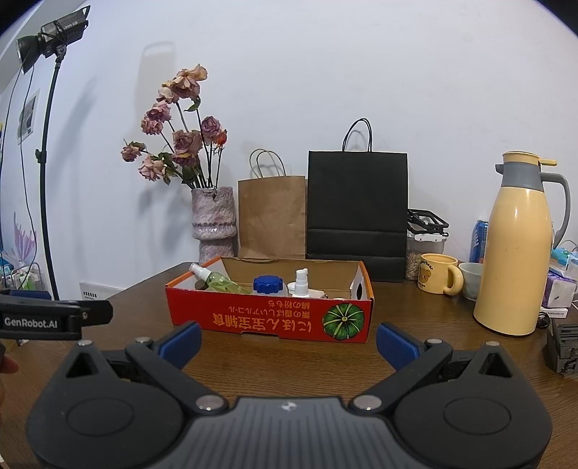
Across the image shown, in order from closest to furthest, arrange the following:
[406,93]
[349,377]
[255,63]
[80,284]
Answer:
[349,377] < [406,93] < [255,63] < [80,284]

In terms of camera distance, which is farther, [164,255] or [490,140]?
[164,255]

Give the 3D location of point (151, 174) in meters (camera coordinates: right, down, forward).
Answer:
(-0.377, -0.234, 0.633)

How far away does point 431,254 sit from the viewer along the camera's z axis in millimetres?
620

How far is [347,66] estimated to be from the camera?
64.7cm

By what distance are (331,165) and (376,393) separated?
2.124ft

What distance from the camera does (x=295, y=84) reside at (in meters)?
0.695

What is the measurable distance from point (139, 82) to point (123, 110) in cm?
13.7

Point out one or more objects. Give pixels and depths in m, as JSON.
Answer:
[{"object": "yellow thermos jug", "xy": [517, 260], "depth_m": 0.322}, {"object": "yellow mug", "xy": [439, 272], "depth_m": 0.548}]

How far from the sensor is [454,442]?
0.037 m

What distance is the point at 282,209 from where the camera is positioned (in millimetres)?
734

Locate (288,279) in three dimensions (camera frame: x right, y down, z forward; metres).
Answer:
(-0.005, 0.043, 0.616)

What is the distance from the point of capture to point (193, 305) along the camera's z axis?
1.347ft

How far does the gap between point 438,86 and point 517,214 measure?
547 millimetres

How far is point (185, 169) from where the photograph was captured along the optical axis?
2.336 feet

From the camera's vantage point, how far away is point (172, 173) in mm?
696

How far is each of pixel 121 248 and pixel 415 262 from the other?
3.603 feet

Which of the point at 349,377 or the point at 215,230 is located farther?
the point at 215,230
